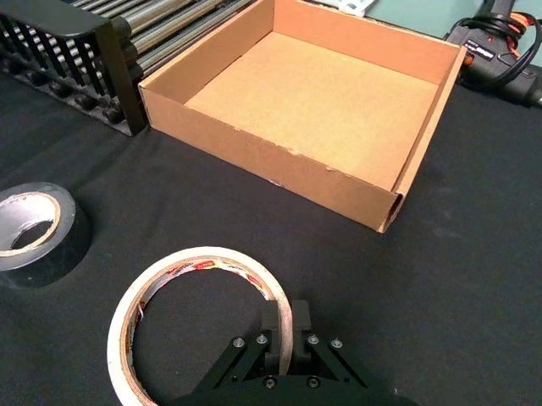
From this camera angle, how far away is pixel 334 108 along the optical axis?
292mm

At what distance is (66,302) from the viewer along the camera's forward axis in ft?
0.600

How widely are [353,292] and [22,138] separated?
0.895 ft

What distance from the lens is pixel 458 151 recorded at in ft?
0.873

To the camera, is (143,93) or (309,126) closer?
(143,93)

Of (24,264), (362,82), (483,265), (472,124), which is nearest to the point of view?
(24,264)

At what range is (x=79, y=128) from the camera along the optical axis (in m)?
0.268

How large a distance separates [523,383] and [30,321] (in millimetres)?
257

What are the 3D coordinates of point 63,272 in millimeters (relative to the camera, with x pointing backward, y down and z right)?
(-191, 37, -121)

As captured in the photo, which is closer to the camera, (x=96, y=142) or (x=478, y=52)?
(x=96, y=142)

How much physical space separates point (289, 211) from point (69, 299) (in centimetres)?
13.9

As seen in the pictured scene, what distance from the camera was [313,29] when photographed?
1.139ft

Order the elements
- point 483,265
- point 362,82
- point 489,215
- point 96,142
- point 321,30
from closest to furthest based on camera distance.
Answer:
point 483,265 → point 489,215 → point 96,142 → point 362,82 → point 321,30

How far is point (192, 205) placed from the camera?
0.741ft

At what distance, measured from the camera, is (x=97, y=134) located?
0.866 feet

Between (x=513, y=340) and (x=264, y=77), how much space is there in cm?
27.8

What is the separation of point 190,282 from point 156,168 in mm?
96

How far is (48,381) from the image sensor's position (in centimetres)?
16.0

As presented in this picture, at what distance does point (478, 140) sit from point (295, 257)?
192 millimetres

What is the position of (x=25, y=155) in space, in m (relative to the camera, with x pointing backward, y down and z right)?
(-0.249, -0.040, -0.186)

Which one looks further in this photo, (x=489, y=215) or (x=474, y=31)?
(x=474, y=31)

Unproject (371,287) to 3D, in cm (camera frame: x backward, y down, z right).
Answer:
(-19.5, 4.6, 5.7)

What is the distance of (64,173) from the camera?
239 mm
